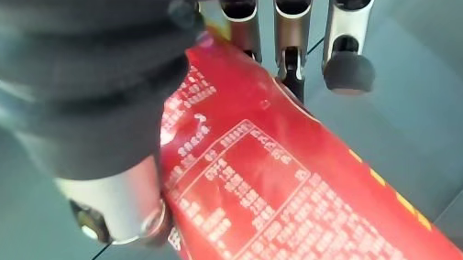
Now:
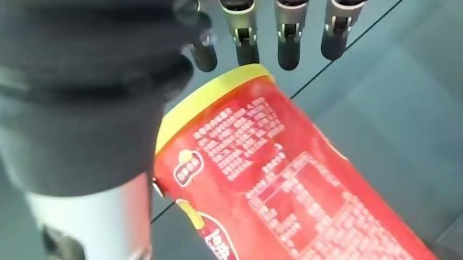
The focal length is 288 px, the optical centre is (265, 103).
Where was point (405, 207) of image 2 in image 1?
[405, 183]
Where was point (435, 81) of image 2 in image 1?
[430, 51]
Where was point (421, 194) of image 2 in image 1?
[421, 169]
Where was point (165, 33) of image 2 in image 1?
on the gripper
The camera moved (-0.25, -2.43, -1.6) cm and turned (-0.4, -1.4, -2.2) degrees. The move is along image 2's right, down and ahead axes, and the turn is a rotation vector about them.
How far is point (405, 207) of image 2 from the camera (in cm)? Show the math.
In image 1: (405, 183)
Lens distortion: small
With the camera's turn undone = (405, 183) rotated by (0.4, 1.4, 2.2) degrees = (410, 187)
Disparity in y = 187 − 207 = -20 px
Pixels from centre = 187 − 103 = 84 px
Depth = (focal length × move down − pixels from centre × move ahead) ÷ disparity = (288 × (-2.43) − 84 × (-1.6)) ÷ (-20) = (-699.84 − (-134.4)) ÷ (-20) = -565.44 ÷ (-20) = 28.3 cm
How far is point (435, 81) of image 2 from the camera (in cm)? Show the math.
In image 1: (430, 51)
Lens distortion: small
With the camera's turn undone = (430, 51) rotated by (0.4, 1.4, 2.2) degrees = (442, 55)
Disparity in y = 55 − 81 = -26 px
Pixels from centre = 55 − 103 = -48 px
Depth = (focal length × move down − pixels from centre × move ahead) ÷ disparity = (288 × (-2.43) − (-48) × (-1.6)) ÷ (-26) = (-699.84 − 76.8) ÷ (-26) = -776.64 ÷ (-26) = 29.9 cm
